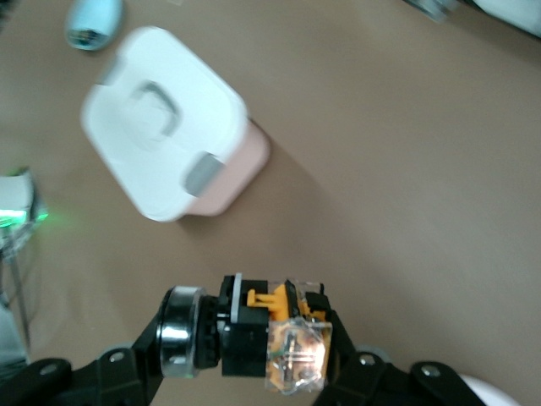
Given 10 in, is pixel x=495, y=385 nearer the camera than that? Yes or no?
No
Estimate the distance between the camera and the switch seen at x=275, y=343. (Unit: inches)
4.7
Say how far the switch seen at x=275, y=343 is from pixel x=292, y=315. (Unit: inches)
0.5
How far back from the lens is pixel x=24, y=228? (Unit: inches)
36.0
